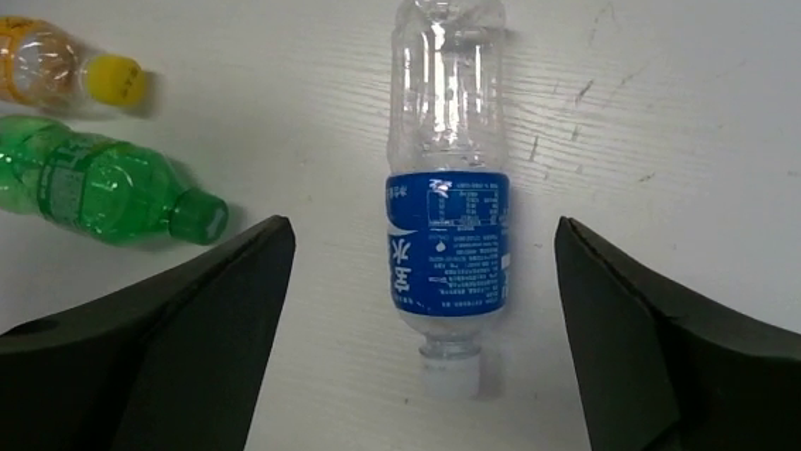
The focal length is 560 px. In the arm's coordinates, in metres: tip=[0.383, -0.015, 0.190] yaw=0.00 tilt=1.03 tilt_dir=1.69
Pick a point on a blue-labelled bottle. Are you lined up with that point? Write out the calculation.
Blue-labelled bottle: pixel (447, 232)
Where the gripper would land if lowered vertically: (484, 236)
Error right in the picture ≈ -0.017 m
Error up in the picture ≈ 0.001 m
Picture right, in the arm's axes = (cos(yaw), sin(yaw)) = (cos(0.00), sin(0.00)) = (1.000, 0.000)
Picture up, in the arm's axes = (-sin(yaw), cos(yaw)) = (0.000, 1.000)
Move = error right × picture right + error up × picture up = -0.017 × (1.000, 0.000) + 0.001 × (0.000, 1.000) = (-0.017, 0.001) m
Goal = tip + move = (0.383, -0.015) + (-0.017, 0.001) = (0.366, -0.014) m
Distance to move = √((-0.017)² + 0.001²) = 0.017 m
Lined up (within 0.02 m)? 0.017 < 0.02, so yes
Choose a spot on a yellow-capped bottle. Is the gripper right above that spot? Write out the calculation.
Yellow-capped bottle: pixel (65, 67)
Where the gripper would land if lowered vertically: (484, 236)
Error right in the picture ≈ -0.267 m
Error up in the picture ≈ 0.104 m
Picture right, in the arm's axes = (cos(yaw), sin(yaw)) = (cos(0.00), sin(0.00)) = (1.000, 0.000)
Picture up, in the arm's axes = (-sin(yaw), cos(yaw)) = (0.000, 1.000)
Move = error right × picture right + error up × picture up = -0.267 × (1.000, 0.000) + 0.104 × (0.000, 1.000) = (-0.267, 0.104) m
Goal = tip + move = (0.383, -0.015) + (-0.267, 0.104) = (0.116, 0.089) m
Distance to move = √((-0.267)² + 0.104²) = 0.287 m
Lined up (within 0.02 m)? 0.287 ≥ 0.02, so no
